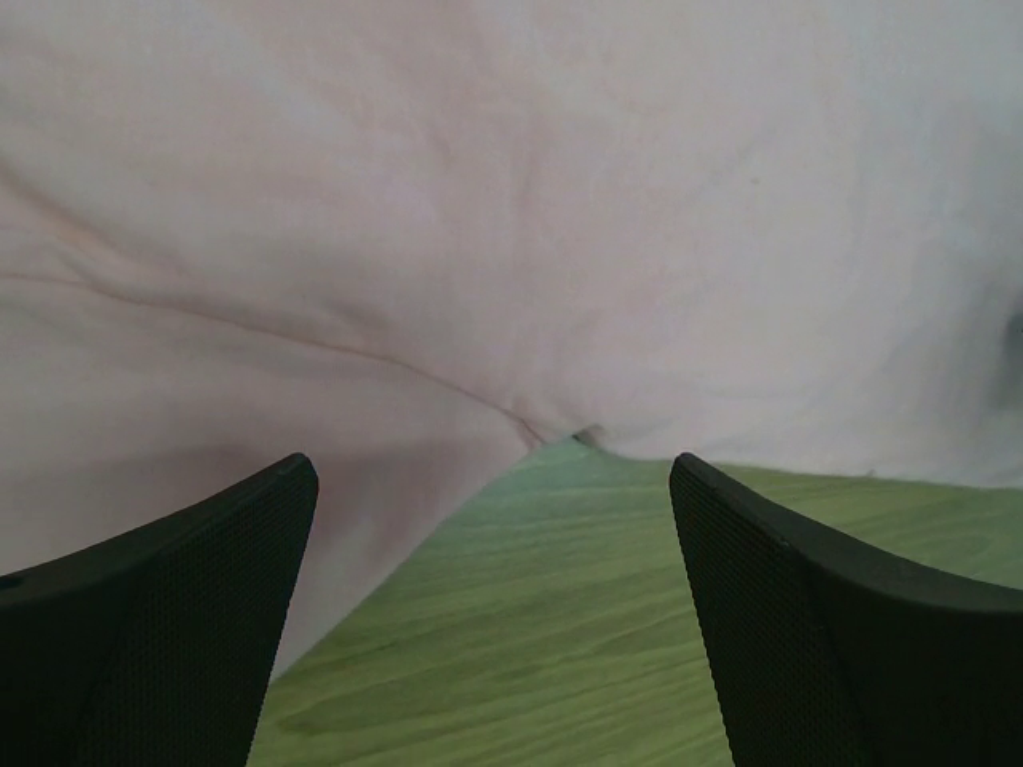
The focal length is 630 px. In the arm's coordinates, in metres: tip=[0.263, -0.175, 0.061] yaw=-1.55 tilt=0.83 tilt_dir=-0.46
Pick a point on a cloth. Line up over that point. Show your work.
Cloth: at (409, 243)
Spot straight below the gripper: (423, 430)
Gap right in the picture: about -0.003 m
Gap up in the picture: about 0.056 m
Picture right, in the arm's axes = (cos(yaw), sin(yaw)) = (cos(-1.55), sin(-1.55)) = (0.021, -1.000)
Picture up, in the arm's axes = (-sin(yaw), cos(yaw)) = (1.000, 0.021)
Move = gap right * picture right + gap up * picture up = -0.003 * (0.021, -1.000) + 0.056 * (1.000, 0.021) = (0.056, 0.004) m
Goal = tip + move = (0.263, -0.175) + (0.056, 0.004) = (0.319, -0.171) m
Distance to move = sqrt(0.056^2 + 0.004^2) = 0.056 m
Lined up already (within 0.02 m)? 0.056 >= 0.02, so no
